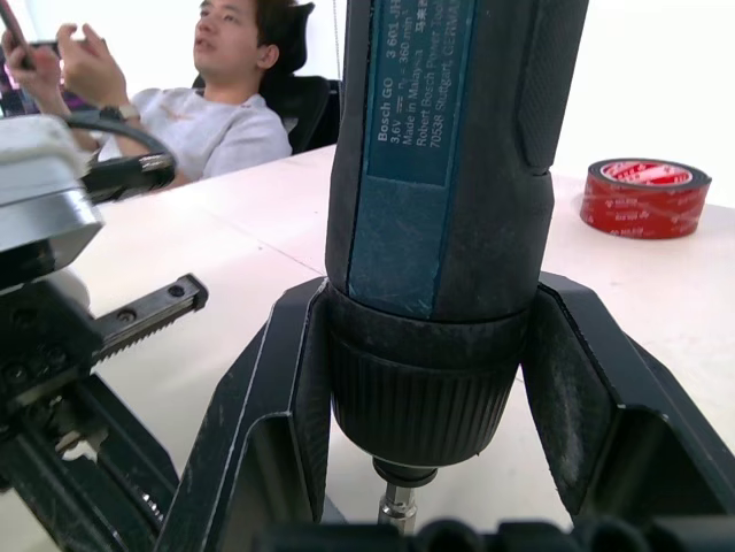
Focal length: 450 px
How far from the camera would you say the surface at column 511, row 158 is?
A) 6.5 centimeters B) 2.7 centimeters C) 4.2 centimeters
A
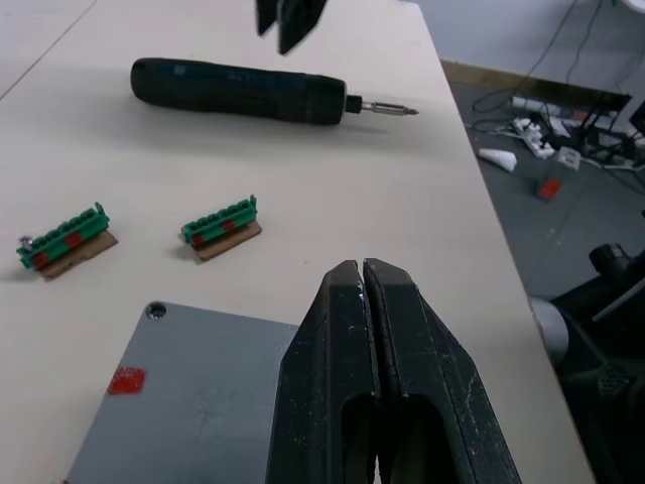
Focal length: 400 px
How far from the camera would you say the surface at column 73, row 277 is?
A) 20.5 centimeters B) 6.4 centimeters C) 3.6 centimeters D) 11.4 centimeters
A
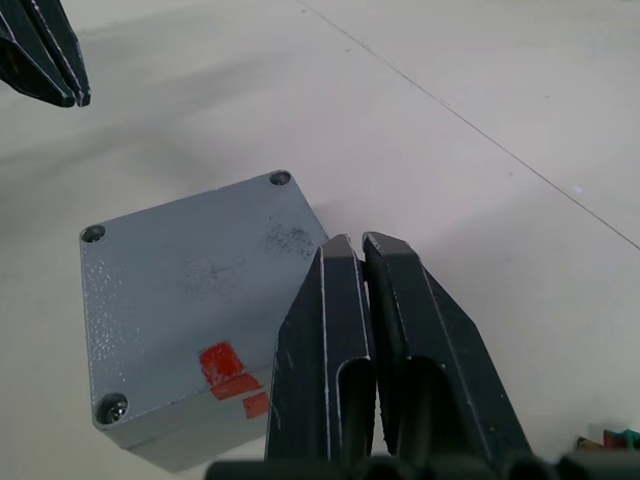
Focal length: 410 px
How far from the camera would you say the surface at column 522, row 267 is?
A) 8.6 centimeters B) 20.5 centimeters C) 13.3 centimeters D) 5.6 centimeters
B
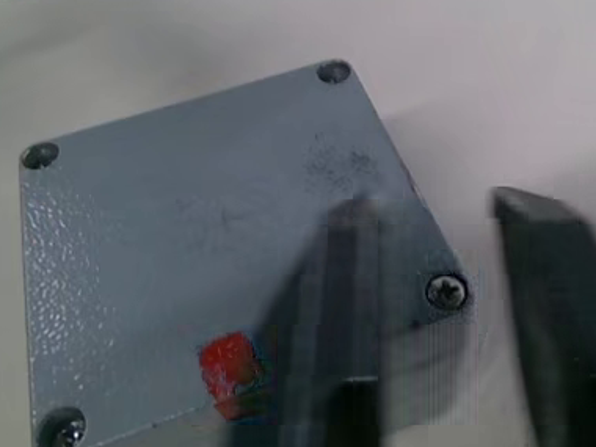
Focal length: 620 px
How far from the camera would you say the surface at column 101, row 165 is?
A) 13.8 centimeters B) 23.8 centimeters C) 8.0 centimeters D) 4.7 centimeters
A
